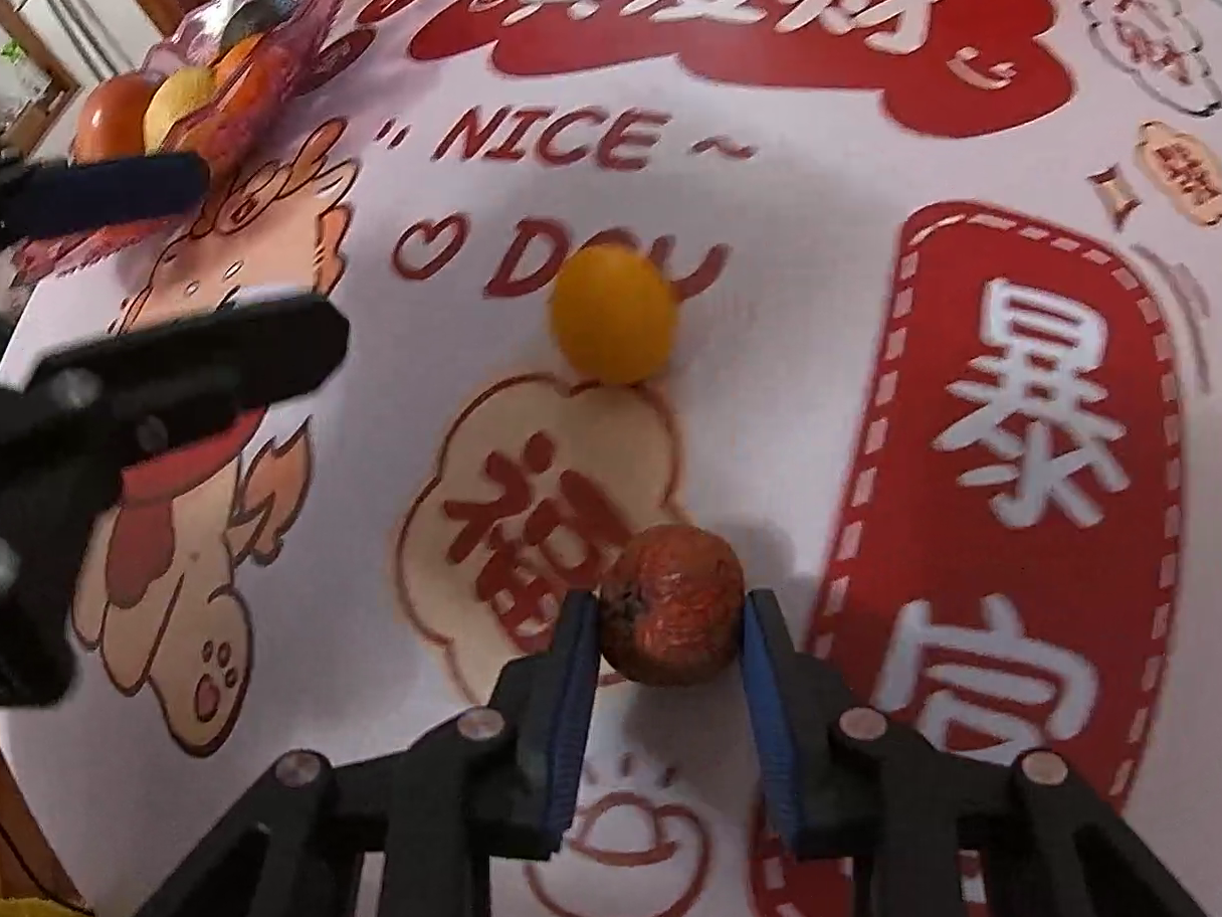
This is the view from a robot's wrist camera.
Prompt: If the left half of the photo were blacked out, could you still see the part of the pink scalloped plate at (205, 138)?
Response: no

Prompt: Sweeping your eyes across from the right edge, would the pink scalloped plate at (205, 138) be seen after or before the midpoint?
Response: after

